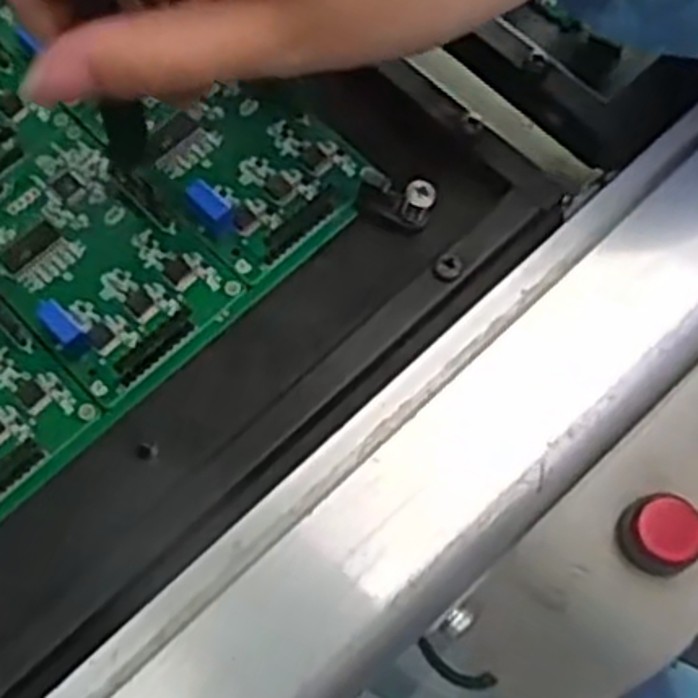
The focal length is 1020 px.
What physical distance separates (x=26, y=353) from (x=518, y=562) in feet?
0.448

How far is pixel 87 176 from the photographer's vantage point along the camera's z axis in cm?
28.4

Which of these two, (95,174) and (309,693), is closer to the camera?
(309,693)

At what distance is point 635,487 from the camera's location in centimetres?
24.9

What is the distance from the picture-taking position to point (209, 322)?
0.888ft

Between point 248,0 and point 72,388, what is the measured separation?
0.110 m

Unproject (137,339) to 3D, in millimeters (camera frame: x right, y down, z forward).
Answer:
(-57, -3, 268)

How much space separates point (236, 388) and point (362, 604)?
292 millimetres

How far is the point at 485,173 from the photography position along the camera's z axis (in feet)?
0.929

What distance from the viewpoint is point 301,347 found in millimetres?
271

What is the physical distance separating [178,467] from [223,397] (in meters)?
0.022

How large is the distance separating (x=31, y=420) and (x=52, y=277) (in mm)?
41

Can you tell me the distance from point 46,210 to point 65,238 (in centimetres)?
1.1

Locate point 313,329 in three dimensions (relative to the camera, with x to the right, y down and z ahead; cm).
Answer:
(-1.0, -0.5, 27.3)

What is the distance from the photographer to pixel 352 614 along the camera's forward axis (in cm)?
52.7

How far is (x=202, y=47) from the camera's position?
0.211 metres

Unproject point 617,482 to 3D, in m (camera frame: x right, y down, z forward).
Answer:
(0.062, 0.031, 0.249)

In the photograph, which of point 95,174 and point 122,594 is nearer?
point 122,594

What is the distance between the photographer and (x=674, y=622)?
242 mm

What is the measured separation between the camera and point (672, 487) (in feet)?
0.821
